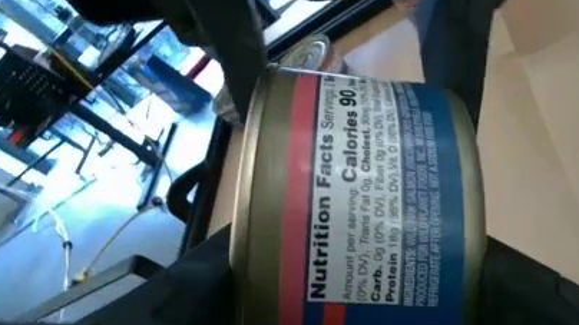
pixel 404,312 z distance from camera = 79 millimetres
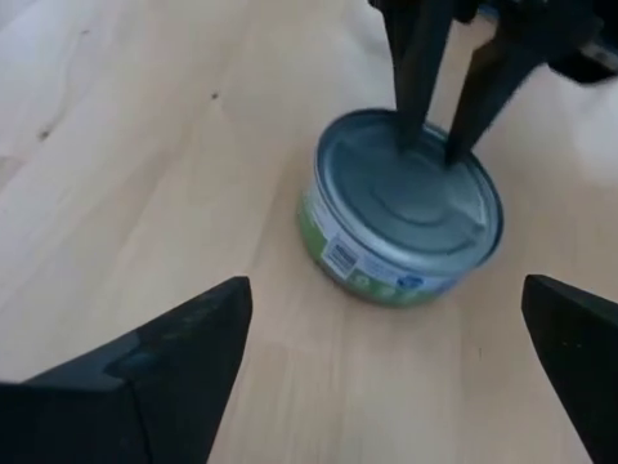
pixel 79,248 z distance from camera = 159 millimetres
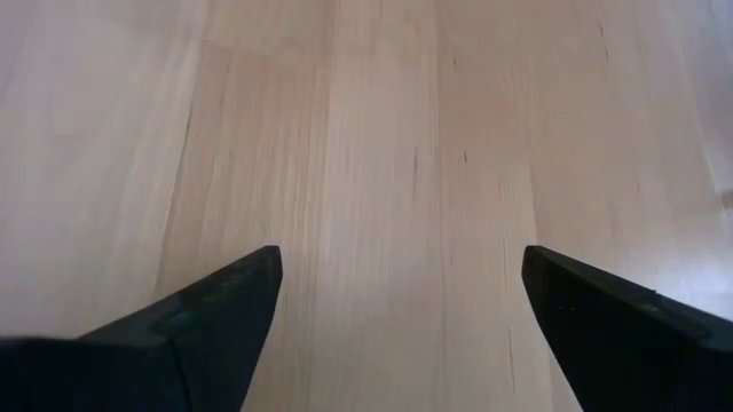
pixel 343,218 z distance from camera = 133 millimetres
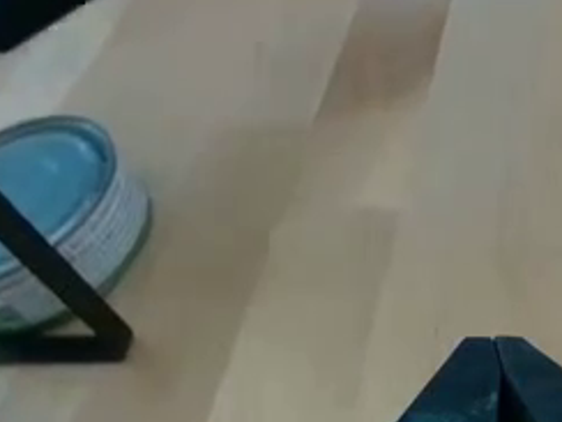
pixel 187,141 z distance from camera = 344 millimetres
